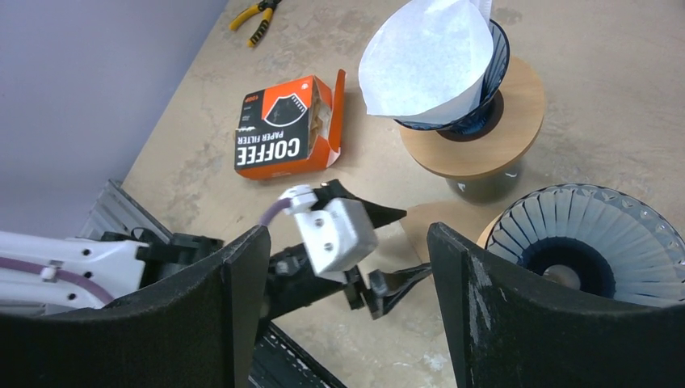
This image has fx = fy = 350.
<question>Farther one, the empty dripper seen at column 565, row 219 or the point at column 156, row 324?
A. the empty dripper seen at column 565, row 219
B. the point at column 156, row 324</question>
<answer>A</answer>
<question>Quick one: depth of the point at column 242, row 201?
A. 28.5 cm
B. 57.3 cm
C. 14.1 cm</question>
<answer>B</answer>
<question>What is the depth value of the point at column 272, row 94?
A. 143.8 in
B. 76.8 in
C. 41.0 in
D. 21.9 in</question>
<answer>D</answer>
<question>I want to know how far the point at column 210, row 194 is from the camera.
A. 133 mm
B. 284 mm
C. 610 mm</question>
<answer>C</answer>
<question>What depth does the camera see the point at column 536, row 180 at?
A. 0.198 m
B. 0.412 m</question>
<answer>B</answer>
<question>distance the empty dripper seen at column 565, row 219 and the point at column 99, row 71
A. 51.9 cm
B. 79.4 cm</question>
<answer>B</answer>
